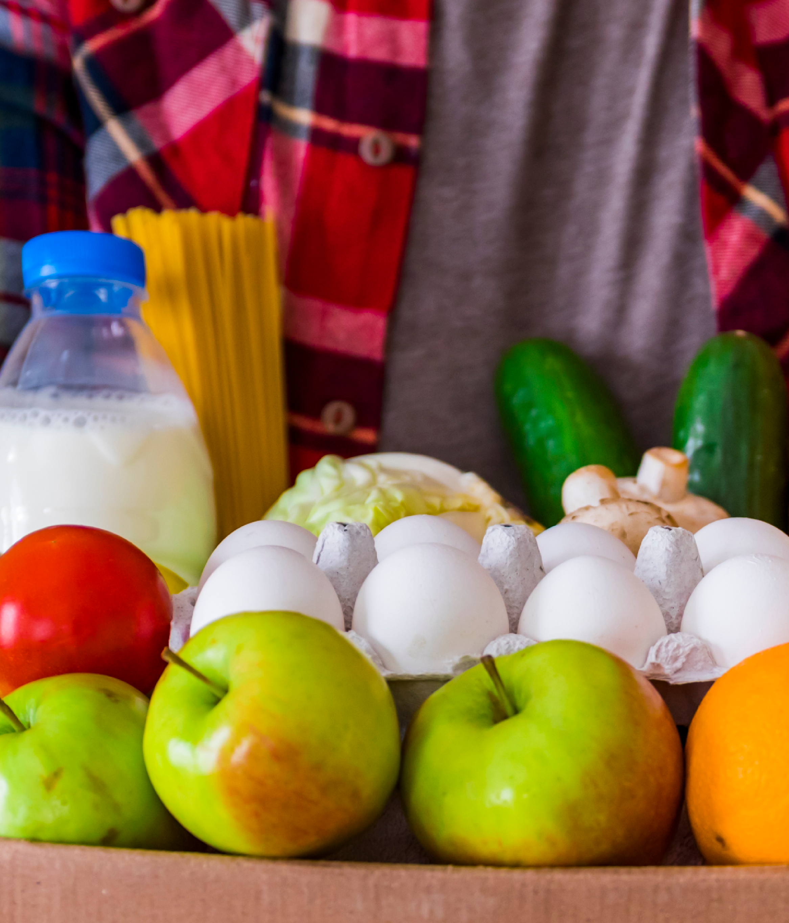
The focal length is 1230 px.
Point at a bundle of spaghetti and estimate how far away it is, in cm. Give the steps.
Pixel: (221, 344)
Opposite edges: (190, 211), (262, 513)
Span in the image = sqrt((262 - 190)^2 + (513 - 211)^2) = 310 px
Real span: about 13.5 cm
Depth = focal length * real span / span in the image = 1230 * 13.5 / 310 = 53.6 cm
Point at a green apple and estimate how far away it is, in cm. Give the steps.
Pixel: (544, 762)
Opposite edges: (403, 771), (680, 757)
Span in the image = sqrt((680 - 403)^2 + (771 - 757)^2) = 277 px
Real span: about 6.6 cm
Depth = focal length * real span / span in the image = 1230 * 6.6 / 277 = 29.3 cm
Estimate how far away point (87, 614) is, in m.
0.34
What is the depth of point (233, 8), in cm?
56.1
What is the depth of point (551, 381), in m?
0.56
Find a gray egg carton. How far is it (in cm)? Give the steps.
Pixel: (516, 587)
Opposite edges: (175, 596), (687, 601)
Span in the image = sqrt((687 - 175)^2 + (601 - 596)^2) = 512 px
Real span: about 15.0 cm
Depth = focal length * real span / span in the image = 1230 * 15.0 / 512 = 36.0 cm
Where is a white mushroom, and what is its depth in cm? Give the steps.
Pixel: (643, 489)
Opposite edges: (566, 482), (724, 509)
Span in the image = sqrt((724 - 566)^2 + (509 - 482)^2) = 160 px
Real span: about 6.2 cm
Depth = focal length * real span / span in the image = 1230 * 6.2 / 160 = 47.7 cm
